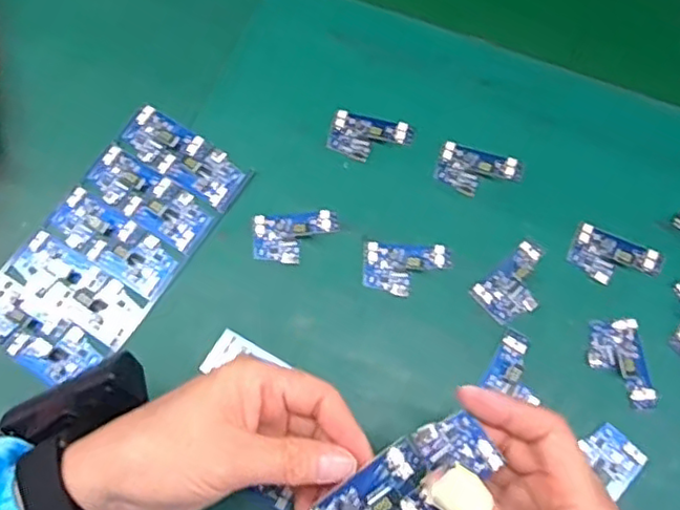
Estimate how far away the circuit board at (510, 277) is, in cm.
44.2
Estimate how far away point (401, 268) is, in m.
0.443
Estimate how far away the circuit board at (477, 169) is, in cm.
46.9
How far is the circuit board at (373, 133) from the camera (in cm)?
47.7
